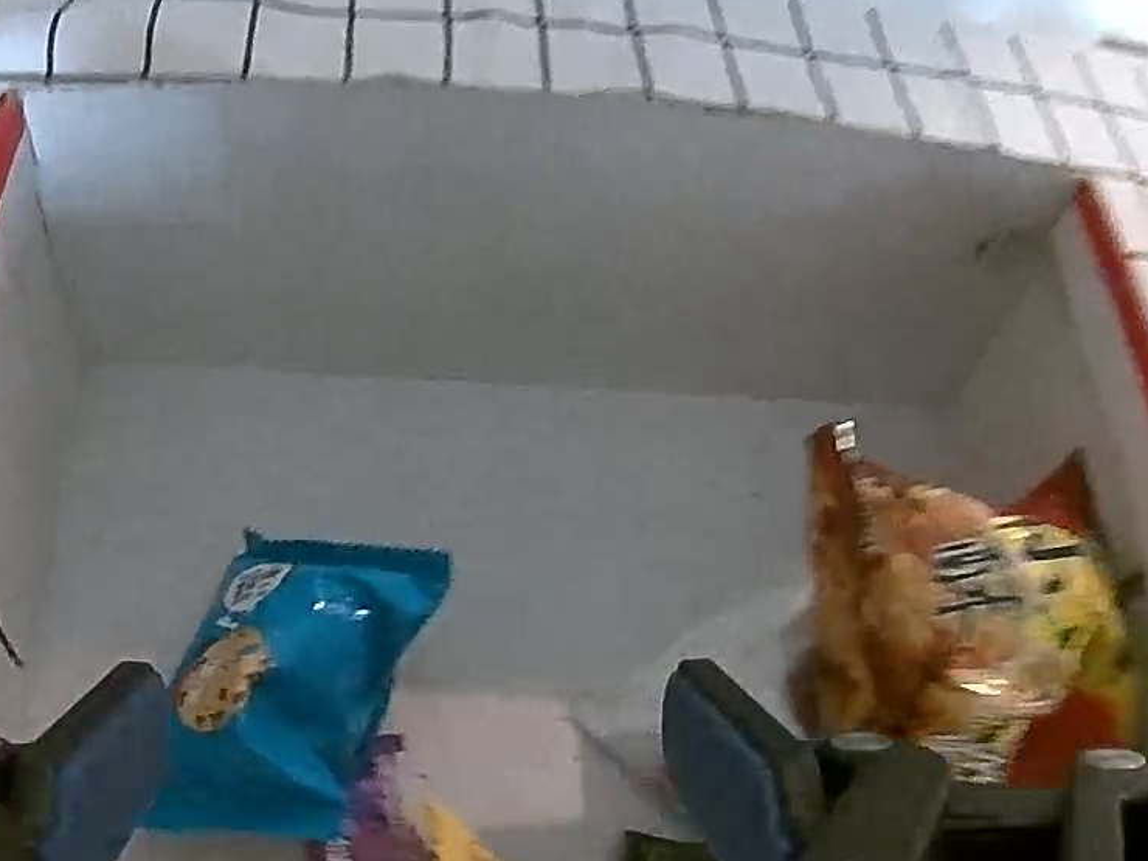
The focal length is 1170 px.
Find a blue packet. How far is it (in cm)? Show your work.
Location: (287, 672)
Opposite edges: (190, 643), (377, 726)
Span in pixels = √((377 - 190)² + (726 - 643)²) = 205 px
True span ≈ 4.6 cm
Distance from the camera = focal length · true span / span in pixels = 1170 · 4.6 / 205 = 26.3 cm
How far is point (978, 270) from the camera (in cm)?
29.2
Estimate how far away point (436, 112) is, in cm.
26.2
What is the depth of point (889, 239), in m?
0.287
